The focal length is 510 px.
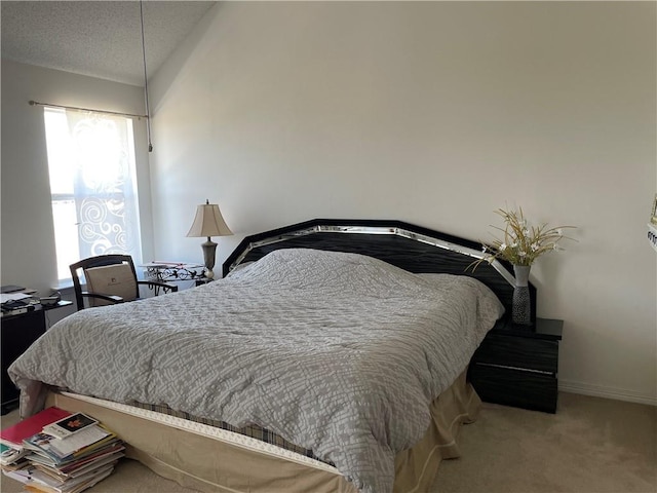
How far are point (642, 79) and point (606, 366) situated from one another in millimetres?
1712

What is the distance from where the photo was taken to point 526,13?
123 inches

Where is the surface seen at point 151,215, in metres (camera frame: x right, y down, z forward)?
(-1.67, -0.30, 4.78)

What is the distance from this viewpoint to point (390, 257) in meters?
3.65

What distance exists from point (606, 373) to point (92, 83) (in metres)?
4.38

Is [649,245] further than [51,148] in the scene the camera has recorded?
No

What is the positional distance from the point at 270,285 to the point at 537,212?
1790 mm

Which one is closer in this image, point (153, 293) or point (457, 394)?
point (457, 394)

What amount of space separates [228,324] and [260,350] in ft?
1.57

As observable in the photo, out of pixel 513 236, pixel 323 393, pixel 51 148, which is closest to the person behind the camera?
pixel 323 393

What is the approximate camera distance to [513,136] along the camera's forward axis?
128 inches

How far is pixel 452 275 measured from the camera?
3.33 meters

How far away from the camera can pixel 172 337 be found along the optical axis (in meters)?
2.24

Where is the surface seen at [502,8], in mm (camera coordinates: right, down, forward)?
(1095, -1496, 3189)

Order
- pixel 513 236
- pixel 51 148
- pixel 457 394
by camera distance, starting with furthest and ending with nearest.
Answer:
pixel 51 148
pixel 513 236
pixel 457 394

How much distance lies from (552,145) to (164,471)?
9.29 ft

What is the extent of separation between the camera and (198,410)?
2049mm

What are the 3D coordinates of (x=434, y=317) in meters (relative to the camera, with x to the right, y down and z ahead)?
(0.53, 0.36, 2.52)

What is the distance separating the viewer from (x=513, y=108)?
10.6 ft

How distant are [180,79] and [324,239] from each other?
1.99 meters

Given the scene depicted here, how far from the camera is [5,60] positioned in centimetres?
360

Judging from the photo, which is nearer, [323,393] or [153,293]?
[323,393]

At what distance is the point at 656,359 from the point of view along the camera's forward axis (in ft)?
9.88
